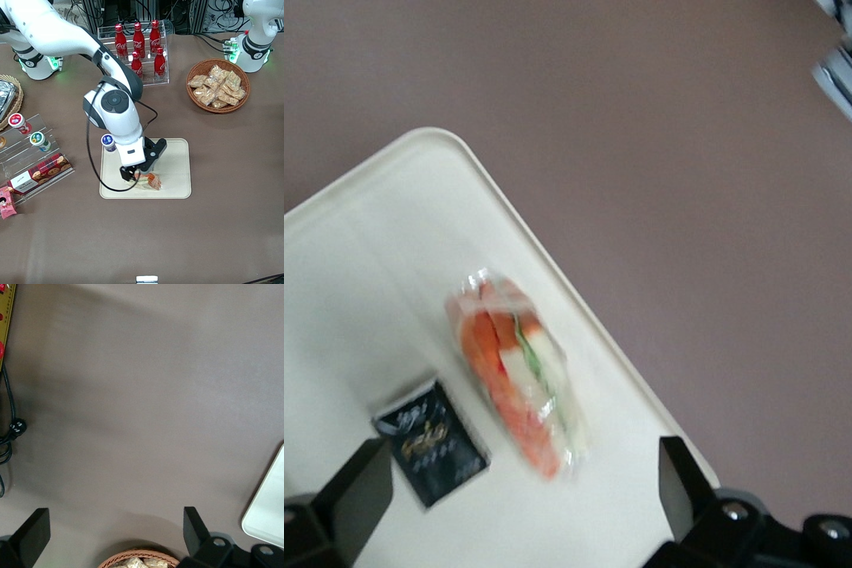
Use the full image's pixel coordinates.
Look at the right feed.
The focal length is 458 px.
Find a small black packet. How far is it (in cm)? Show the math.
Position in the image: (433, 442)
Opposite edges: (402, 397), (457, 487)
Size in the image = sqrt((457 - 402)^2 + (487 - 397)^2) = 105 px
True size ≈ 7.2 cm
Depth = focal length * true size / size in the image = 458 * 7.2 / 105 = 31.4 cm
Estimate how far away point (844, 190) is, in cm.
39.0
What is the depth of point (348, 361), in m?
0.337
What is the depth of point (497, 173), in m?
0.363
